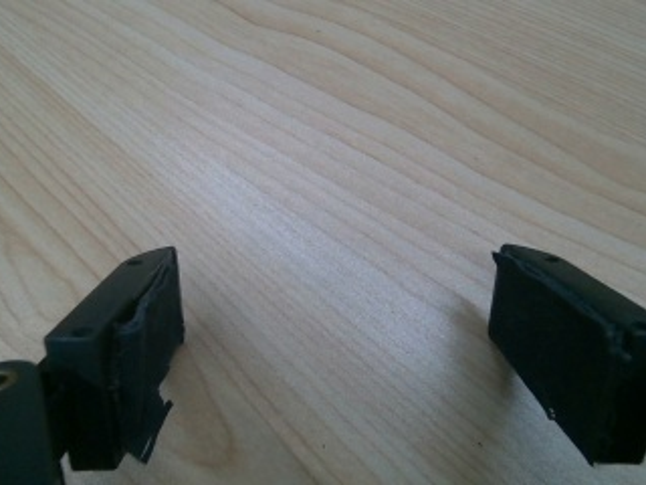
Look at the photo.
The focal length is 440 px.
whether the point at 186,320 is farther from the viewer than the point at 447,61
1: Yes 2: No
2
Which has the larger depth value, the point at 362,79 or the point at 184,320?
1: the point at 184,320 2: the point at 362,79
2
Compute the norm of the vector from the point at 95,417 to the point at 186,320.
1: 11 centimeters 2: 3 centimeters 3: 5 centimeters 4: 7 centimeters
3
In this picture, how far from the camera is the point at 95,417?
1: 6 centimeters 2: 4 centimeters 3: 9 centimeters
1
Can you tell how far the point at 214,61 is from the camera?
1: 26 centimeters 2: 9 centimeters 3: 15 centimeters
3
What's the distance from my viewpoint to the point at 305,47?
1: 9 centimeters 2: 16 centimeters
2
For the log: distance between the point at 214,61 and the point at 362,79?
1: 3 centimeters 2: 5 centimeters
2
